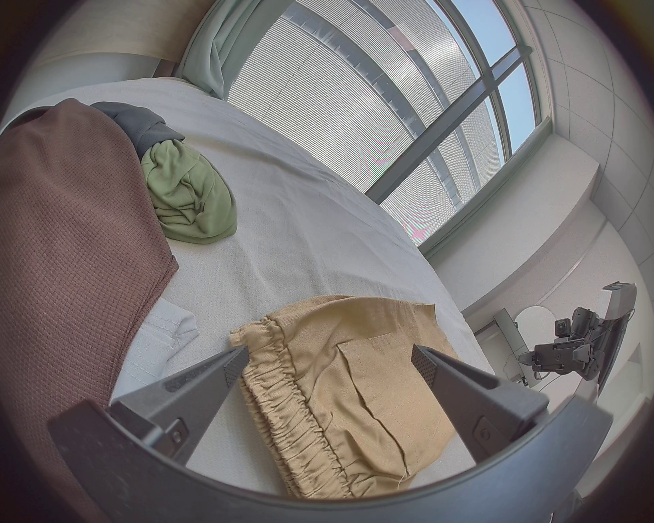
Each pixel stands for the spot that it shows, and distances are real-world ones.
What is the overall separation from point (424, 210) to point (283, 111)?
4.920ft

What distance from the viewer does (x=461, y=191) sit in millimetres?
1477

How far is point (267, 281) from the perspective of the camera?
170 mm

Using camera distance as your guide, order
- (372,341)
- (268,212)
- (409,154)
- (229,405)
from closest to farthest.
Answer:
(229,405), (372,341), (268,212), (409,154)

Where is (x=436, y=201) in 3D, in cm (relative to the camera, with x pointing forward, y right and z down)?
(153.0, 108.7, -60.5)

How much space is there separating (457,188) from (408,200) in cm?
59.9

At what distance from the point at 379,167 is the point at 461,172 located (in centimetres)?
87.3

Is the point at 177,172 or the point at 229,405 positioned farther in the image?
the point at 177,172

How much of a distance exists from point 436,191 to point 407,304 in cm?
164.4

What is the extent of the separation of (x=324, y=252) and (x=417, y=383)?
22.0 cm

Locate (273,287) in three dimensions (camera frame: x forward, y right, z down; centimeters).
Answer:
(17.1, -5.4, 2.5)

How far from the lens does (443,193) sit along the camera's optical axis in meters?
1.473

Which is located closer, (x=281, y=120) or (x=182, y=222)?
(x=182, y=222)

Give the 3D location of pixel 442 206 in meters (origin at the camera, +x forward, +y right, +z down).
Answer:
(1.586, 1.207, -0.579)

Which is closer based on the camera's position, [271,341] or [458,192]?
[271,341]

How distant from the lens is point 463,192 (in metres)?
1.493

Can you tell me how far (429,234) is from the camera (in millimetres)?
1846

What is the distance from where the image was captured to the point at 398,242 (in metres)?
0.794

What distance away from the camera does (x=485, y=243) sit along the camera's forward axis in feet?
4.938

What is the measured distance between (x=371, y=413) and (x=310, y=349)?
7.2 cm

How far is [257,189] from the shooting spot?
0.265 meters

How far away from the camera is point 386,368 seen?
0.162 m

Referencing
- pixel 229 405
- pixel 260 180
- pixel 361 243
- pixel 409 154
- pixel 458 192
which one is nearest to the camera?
pixel 229 405
